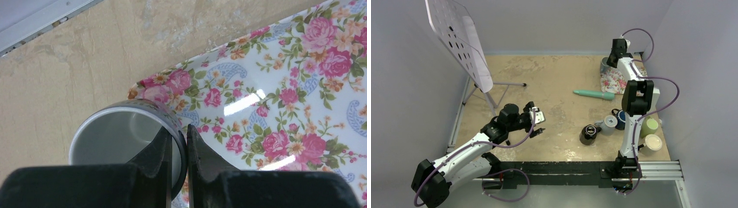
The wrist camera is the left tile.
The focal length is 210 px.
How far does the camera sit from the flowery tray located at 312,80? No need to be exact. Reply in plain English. I'd say 21 centimeters.
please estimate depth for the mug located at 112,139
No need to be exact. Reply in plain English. Roughly 16 centimeters.
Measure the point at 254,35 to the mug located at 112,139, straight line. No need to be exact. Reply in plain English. That's roughly 16 centimeters.
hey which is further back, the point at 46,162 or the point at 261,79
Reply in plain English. The point at 46,162, it's more distant.
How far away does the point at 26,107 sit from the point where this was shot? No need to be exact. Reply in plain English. Its depth is about 25 centimeters.
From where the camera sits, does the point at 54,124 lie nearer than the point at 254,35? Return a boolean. False
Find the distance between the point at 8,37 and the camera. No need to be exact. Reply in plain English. Estimated at 24 centimeters.
